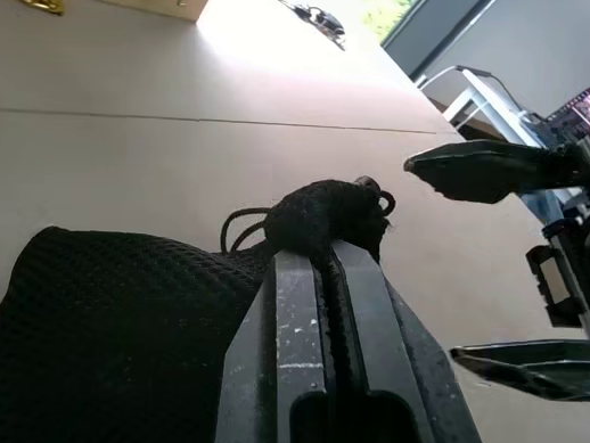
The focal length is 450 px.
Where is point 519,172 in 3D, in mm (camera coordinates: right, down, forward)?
(95, -21, 194)

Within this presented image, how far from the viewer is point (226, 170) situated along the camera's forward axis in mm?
268

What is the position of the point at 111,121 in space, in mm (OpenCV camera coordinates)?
(-97, -53, 231)

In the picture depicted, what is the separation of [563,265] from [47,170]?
0.794 ft

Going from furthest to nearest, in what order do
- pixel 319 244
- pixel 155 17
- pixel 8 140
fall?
pixel 155 17 > pixel 8 140 > pixel 319 244

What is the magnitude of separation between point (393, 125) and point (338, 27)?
0.621ft

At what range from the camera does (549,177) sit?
19.9 cm

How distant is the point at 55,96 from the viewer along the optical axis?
0.708 ft

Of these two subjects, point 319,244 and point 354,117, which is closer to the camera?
point 319,244

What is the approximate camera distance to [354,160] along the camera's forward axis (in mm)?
395

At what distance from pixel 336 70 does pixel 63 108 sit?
371 millimetres

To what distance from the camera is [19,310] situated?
0.440ft

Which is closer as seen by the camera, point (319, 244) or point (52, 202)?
point (319, 244)

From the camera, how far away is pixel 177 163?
24.3 cm

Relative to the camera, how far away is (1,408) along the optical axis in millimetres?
119

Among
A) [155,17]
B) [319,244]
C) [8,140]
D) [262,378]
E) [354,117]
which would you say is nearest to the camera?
[262,378]

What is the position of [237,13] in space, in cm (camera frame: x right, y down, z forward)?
(-5.8, -20.8, 44.3)

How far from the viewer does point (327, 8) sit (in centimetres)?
68.2

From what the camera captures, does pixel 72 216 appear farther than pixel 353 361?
Yes

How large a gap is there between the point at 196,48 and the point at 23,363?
277 millimetres

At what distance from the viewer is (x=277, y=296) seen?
0.241ft

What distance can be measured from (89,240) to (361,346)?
4.68 inches

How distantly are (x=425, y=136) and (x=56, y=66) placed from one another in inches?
17.73
